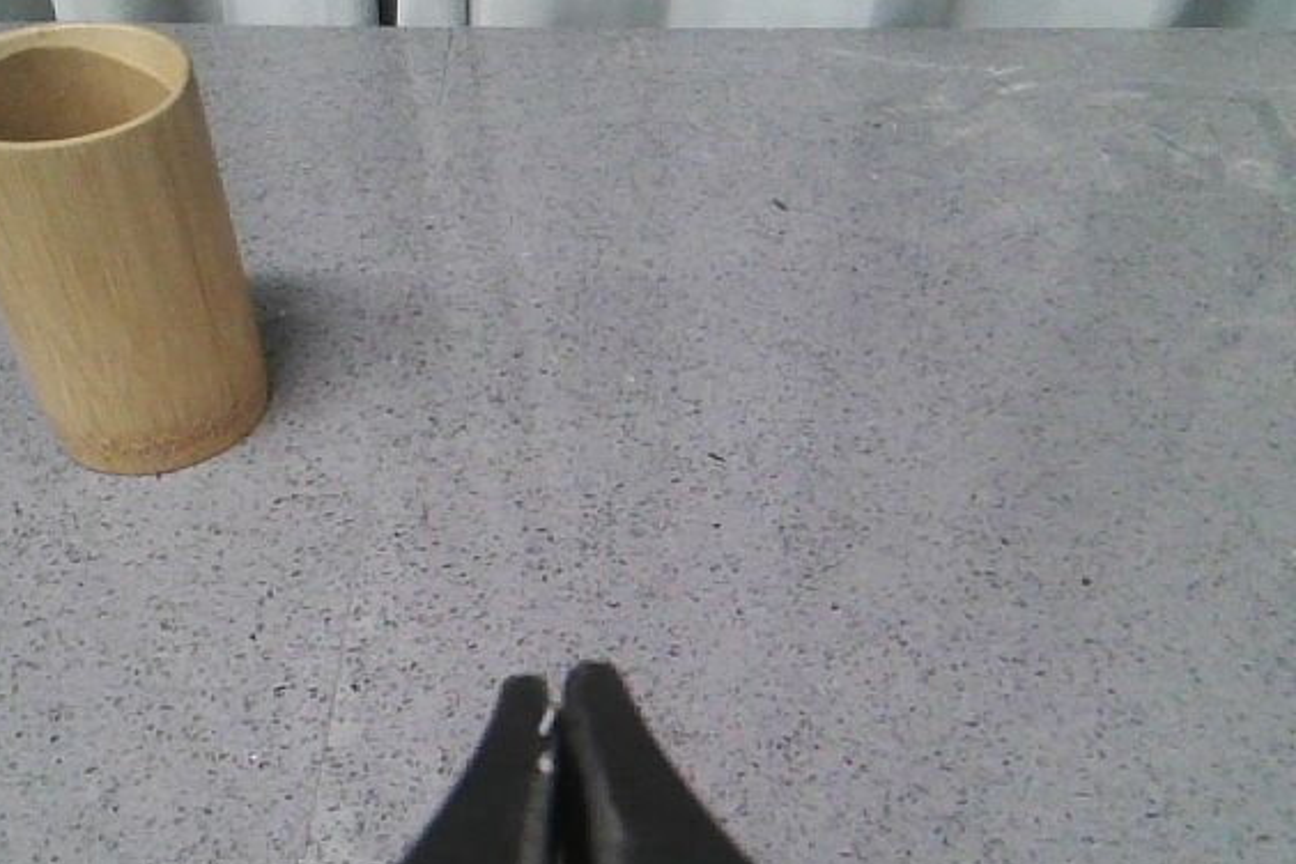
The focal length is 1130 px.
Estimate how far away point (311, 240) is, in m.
0.506
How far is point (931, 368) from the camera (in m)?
0.443
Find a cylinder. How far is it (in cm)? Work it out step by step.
Position in the image: (118, 226)
Edge pixels: (27, 29), (209, 456)
Size in the image = sqrt((209 - 27)**2 + (456 - 29)**2) = 464 px
Physical size ~ 14.8 cm
Distance = focal length * physical size / size in the image = 1130 * 14.8 / 464 = 36.0 cm
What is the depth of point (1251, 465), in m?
0.405
